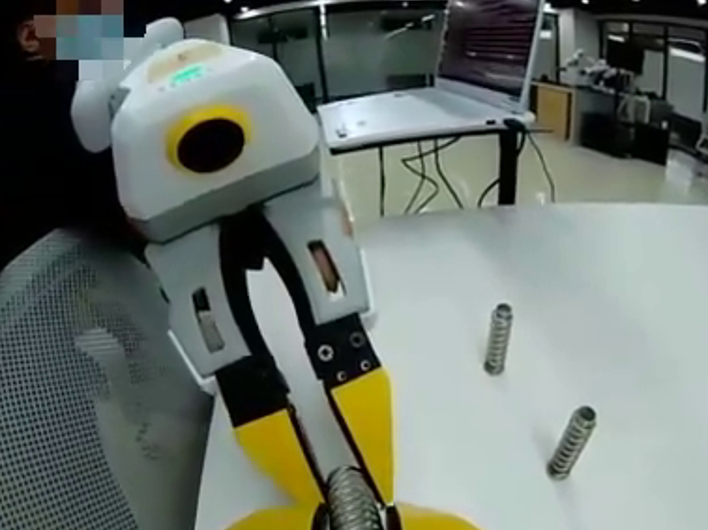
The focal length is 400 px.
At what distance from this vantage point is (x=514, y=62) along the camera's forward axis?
0.439 metres

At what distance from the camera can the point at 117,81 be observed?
0.377 ft

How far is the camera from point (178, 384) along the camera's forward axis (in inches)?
11.01

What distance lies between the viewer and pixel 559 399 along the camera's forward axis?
0.253m

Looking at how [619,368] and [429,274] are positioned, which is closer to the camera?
[619,368]

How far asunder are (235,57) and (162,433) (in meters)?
0.250

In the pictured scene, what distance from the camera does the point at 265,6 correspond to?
16.338ft

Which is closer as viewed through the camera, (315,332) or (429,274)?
(315,332)

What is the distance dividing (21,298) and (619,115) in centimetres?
525.8

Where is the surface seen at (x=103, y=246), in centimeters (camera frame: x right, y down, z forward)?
(-19.3, -2.2, 26.5)

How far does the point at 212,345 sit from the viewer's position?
0.138 m

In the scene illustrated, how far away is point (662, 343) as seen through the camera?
0.286 meters

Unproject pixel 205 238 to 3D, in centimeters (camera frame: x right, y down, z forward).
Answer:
(-6.0, -1.2, 15.3)

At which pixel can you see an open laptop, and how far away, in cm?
(493, 25), 48.2 cm

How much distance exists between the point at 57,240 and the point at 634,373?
45.8 cm

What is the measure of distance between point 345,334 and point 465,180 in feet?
10.352

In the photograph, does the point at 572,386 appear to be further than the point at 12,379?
Yes

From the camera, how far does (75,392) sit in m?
0.196
